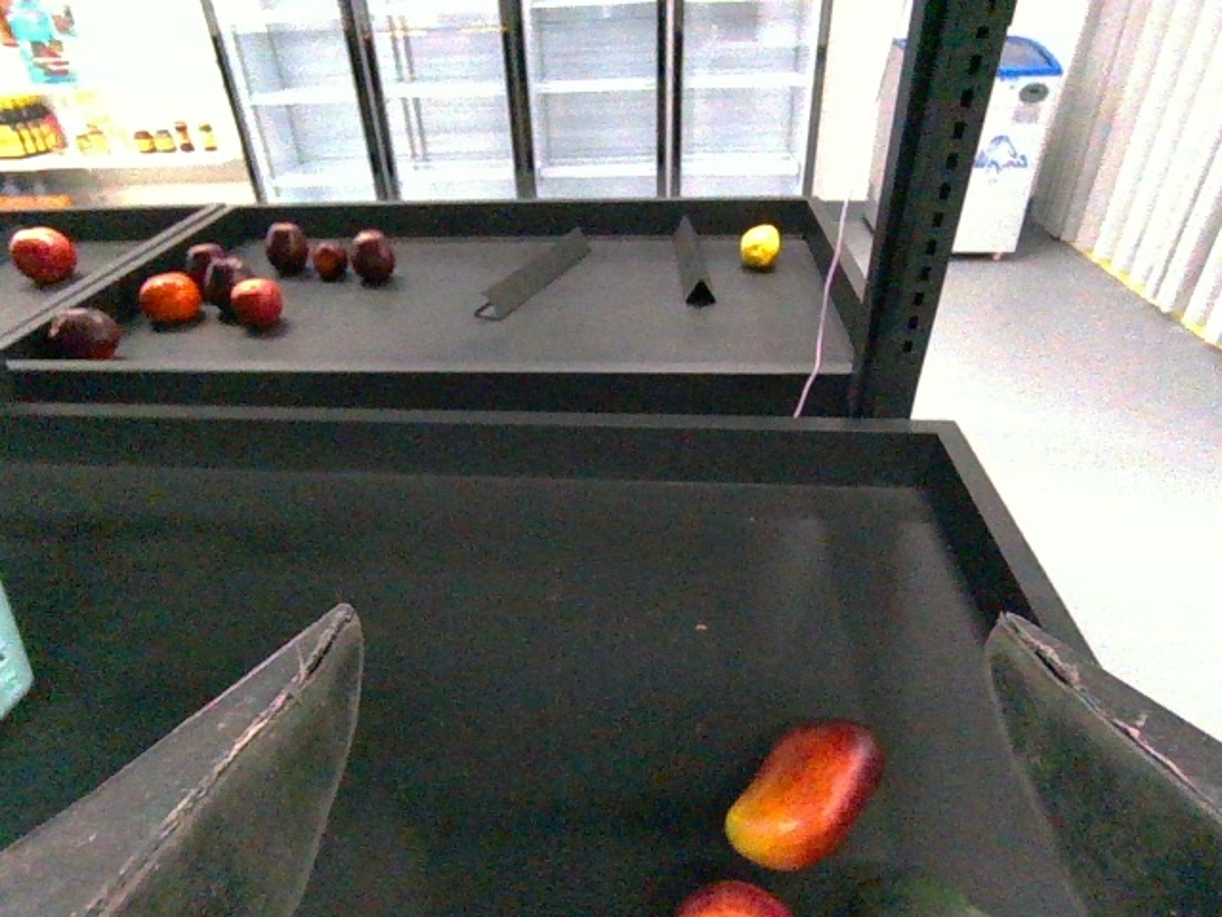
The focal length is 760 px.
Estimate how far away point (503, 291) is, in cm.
124.2
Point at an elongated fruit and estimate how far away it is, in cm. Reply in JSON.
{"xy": [802, 795], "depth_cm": 45.7}
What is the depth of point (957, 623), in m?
0.645
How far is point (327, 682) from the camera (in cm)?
8.6
